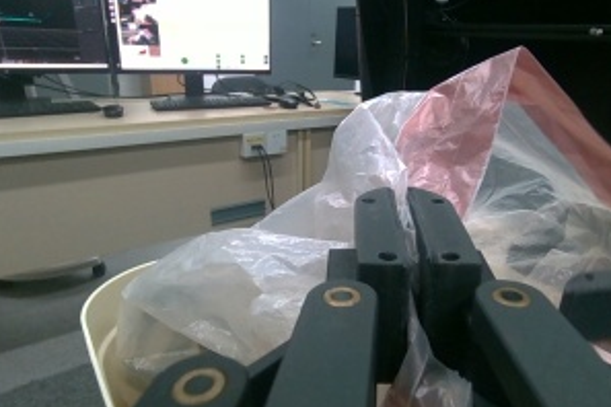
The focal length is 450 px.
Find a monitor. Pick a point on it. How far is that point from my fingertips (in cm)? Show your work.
Where the fingertips would meet: pixel (391, 230), depth ≈ 11.4 cm
Monitor: pixel (186, 21), depth ≈ 165.6 cm
Ahead = object depth - fingertip depth = 165.6 - 11.4 = 154.2 cm
Right of the fingertips ≈ -63.3 cm
Down from the fingertips ≈ -67.8 cm
Distance = √(ahead² + right² + down²) = √(154.2² + (-63.3)² + (-67.8)²) = 179.9 cm
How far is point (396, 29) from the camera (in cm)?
140.6
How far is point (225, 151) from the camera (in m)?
1.523
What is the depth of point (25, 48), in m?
1.429
